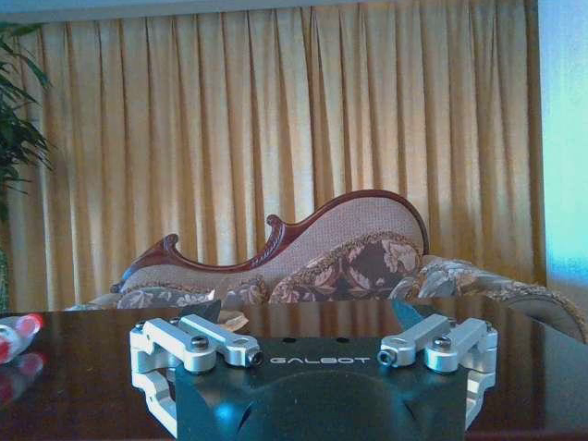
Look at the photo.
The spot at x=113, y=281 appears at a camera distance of 2476 mm.
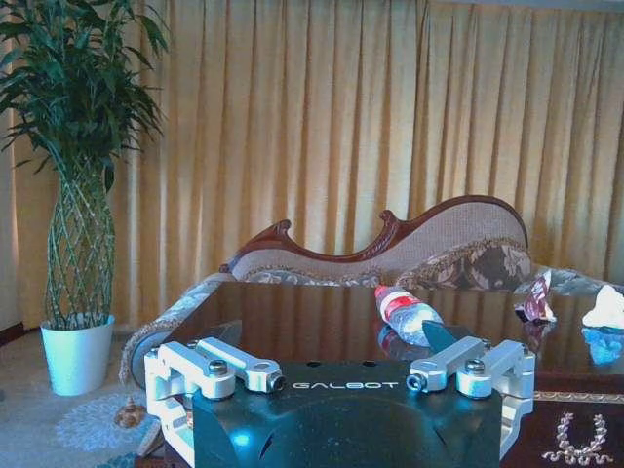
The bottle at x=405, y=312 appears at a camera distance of 614 mm.
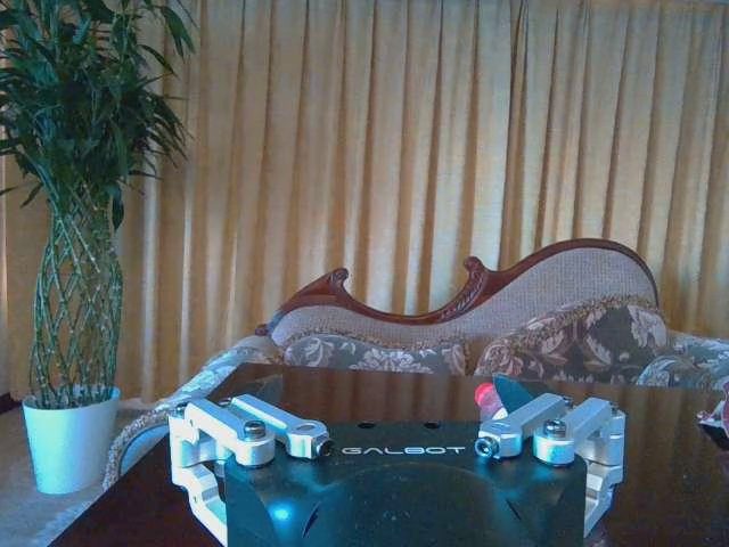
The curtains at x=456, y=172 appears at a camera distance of 2377 mm.
